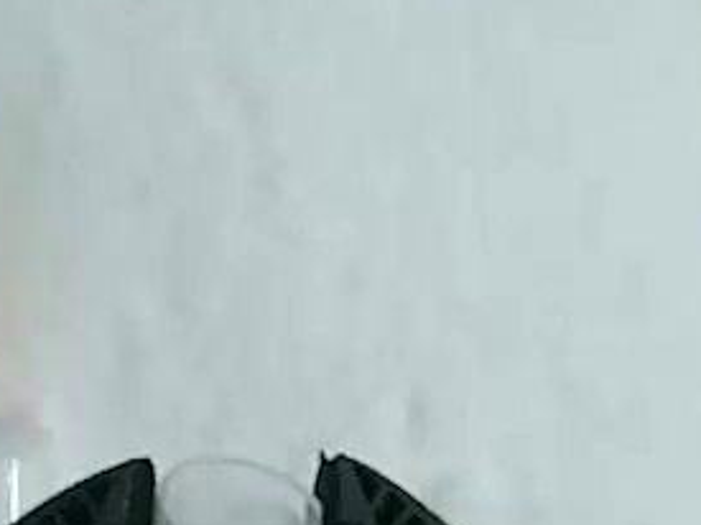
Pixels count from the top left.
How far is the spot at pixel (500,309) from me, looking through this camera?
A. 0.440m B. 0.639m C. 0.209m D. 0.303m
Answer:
C
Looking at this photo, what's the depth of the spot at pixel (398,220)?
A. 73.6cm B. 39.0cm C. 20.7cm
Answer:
C
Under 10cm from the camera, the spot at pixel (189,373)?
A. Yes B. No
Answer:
B
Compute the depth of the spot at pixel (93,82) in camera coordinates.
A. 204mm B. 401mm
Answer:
A
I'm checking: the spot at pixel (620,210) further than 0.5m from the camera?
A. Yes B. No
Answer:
B
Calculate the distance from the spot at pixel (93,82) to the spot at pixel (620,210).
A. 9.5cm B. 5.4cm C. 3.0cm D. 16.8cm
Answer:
A
